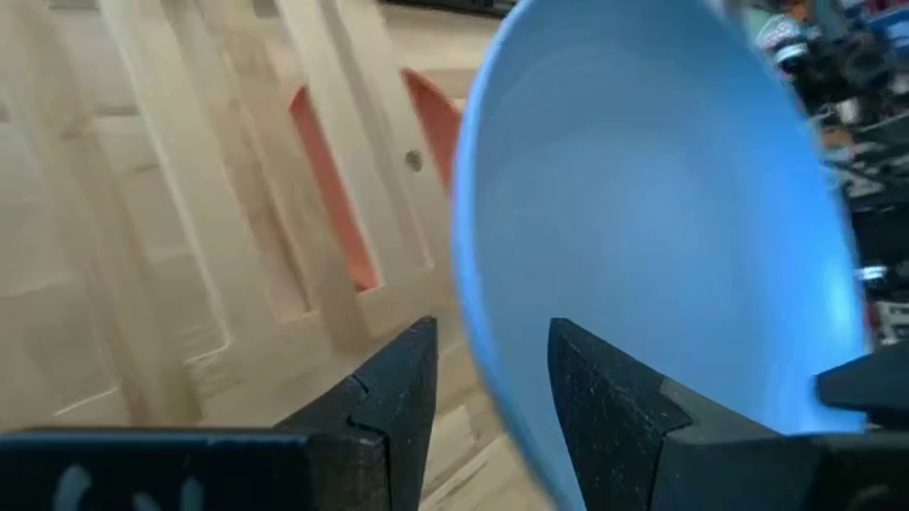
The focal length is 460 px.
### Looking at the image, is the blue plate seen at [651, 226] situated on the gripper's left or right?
Going by the photo, right.

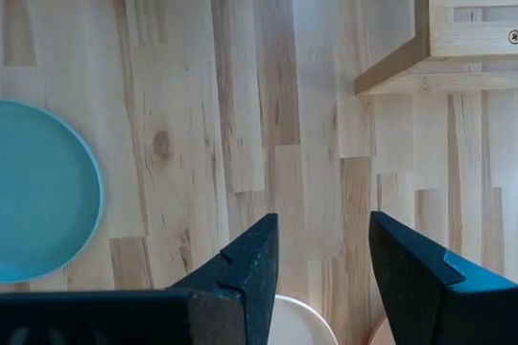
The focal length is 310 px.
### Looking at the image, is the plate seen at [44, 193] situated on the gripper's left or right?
Going by the photo, left.

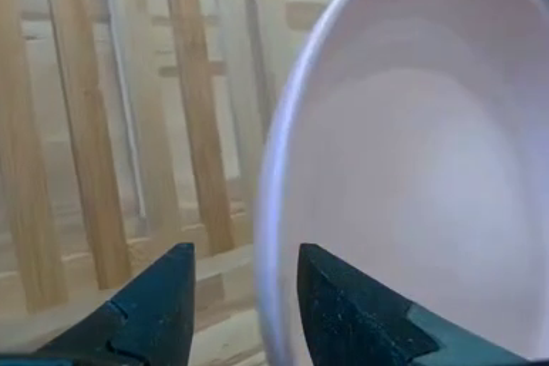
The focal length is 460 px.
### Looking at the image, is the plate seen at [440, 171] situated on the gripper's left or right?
Going by the photo, right.

